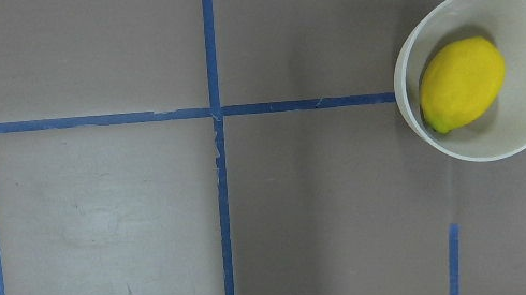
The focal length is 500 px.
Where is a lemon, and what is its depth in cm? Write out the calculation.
Pixel: (466, 72)
Endpoints: (434, 57), (486, 110)
Size in the image = sqrt((486 - 434)^2 + (110 - 57)^2) = 74 px
True size ≈ 6.6 cm
Distance from the camera = focal length * true size / size in the image = 500 * 6.6 / 74 = 44.6 cm
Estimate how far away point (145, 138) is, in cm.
50.3
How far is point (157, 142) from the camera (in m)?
0.503
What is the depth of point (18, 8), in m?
0.483
